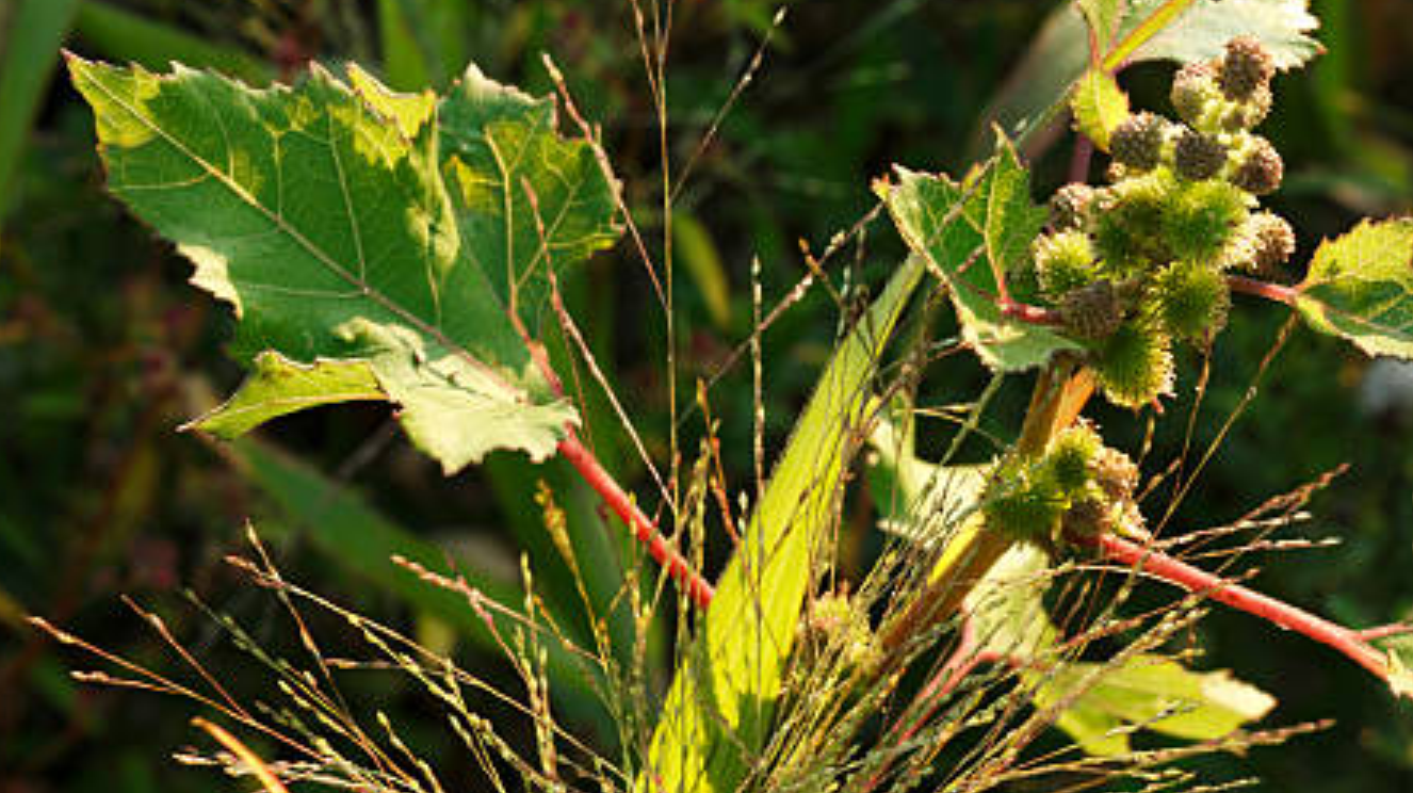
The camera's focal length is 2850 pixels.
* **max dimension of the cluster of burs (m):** 0.104
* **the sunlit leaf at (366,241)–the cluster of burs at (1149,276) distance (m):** 0.153
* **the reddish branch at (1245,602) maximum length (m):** 0.061
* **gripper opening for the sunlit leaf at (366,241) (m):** 0.114
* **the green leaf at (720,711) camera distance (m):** 0.581
